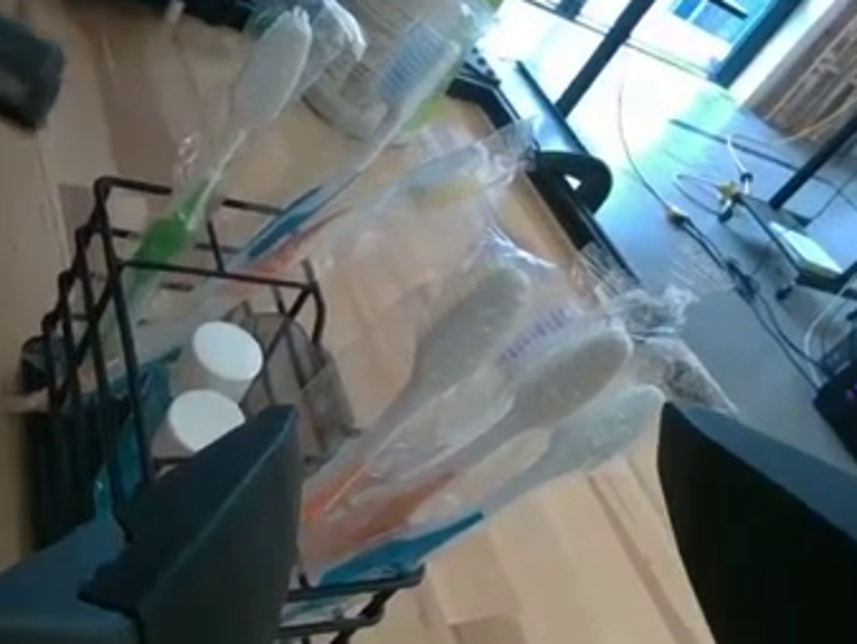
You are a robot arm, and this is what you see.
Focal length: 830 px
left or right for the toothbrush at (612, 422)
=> right
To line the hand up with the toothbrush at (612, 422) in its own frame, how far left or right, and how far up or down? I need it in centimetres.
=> right: 3.7 cm, down: 4.4 cm
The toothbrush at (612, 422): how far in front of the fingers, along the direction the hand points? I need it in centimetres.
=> around 7.9 cm
